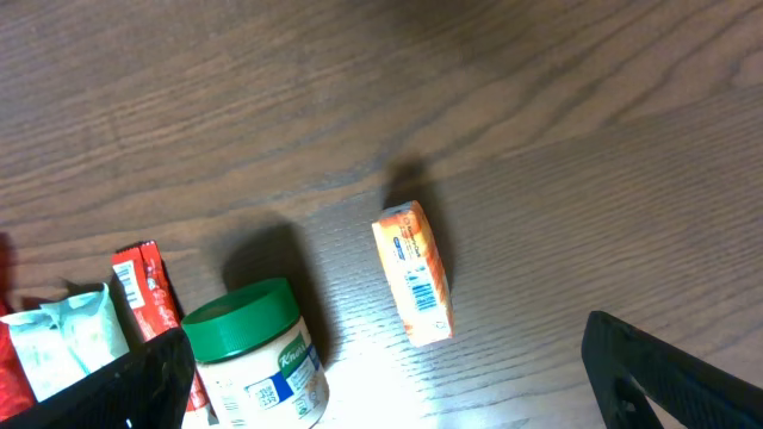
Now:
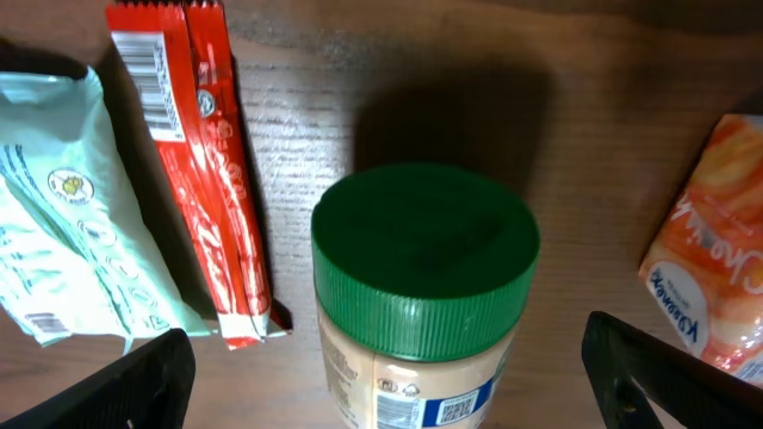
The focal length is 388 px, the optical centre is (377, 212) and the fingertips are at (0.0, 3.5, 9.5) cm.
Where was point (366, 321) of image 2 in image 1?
[207, 344]
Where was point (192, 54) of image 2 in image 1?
[144, 264]
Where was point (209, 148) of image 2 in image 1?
[155, 304]
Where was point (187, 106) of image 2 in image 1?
[143, 287]
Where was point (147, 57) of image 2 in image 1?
[126, 271]
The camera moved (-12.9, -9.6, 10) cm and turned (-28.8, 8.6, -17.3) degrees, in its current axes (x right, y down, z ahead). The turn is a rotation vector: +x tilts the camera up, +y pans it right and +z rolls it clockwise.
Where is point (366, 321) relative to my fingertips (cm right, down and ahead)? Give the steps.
In image 1: (207, 344)
Lens distortion: small
With the camera's turn undone = (207, 344) rotated by (28.8, -8.6, 17.3) degrees = (130, 78)
Disparity in y = 78 - 321 = -243 px
Pixels from centre = 78 - 212 = -134 px
Depth = (focal length × move down - pixels from centre × move ahead) / disparity = (388 × (-9.6) - (-134) × 10) / (-243) = (-3724.8 - (-1340)) / (-243) = -2384.8 / (-243) = 9.8 cm
Right of the camera = (x - centre x) × depth / focal length = (366 - 377) × 9.8 / 388 = -0.3 cm
Down from the camera = (y - centre y) × depth / focal length = (321 - 212) × 9.8 / 388 = 2.8 cm
From the fingertips = (right, down, depth) - fingertips = (-0.3, 2.8, 9.8) - (0.0, 3.5, 9.5) = (-0.3, -0.7, 0.3) cm
If I closed now, would that point be between the fingertips? maybe
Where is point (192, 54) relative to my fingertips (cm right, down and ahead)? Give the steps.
In image 1: (144, 264)
Lens distortion: small
With the camera's turn undone = (144, 264) rotated by (28.8, -8.6, 17.3) degrees = (47, -46)
Disparity in x = 47 - 192 = -145 px
Pixels from centre = 47 - 377 = -330 px
Depth = (focal length × move right - pixels from centre × move ahead) / disparity = (388 × (-12.9) - (-330) × 10) / (-145) = (-5005.2 - (-3300)) / (-145) = -1705.2 / (-145) = 11.8 cm
Right of the camera = (x - centre x) × depth / focal length = (192 - 377) × 11.8 / 388 = -5.6 cm
Down from the camera = (y - centre y) × depth / focal length = (54 - 212) × 11.8 / 388 = -4.8 cm
From the fingertips = (right, down, depth) - fingertips = (-5.6, -4.8, 11.8) - (0.0, 3.5, 9.5) = (-5.6, -8.3, 2.3) cm
If I closed now, would that point be between the fingertips? no
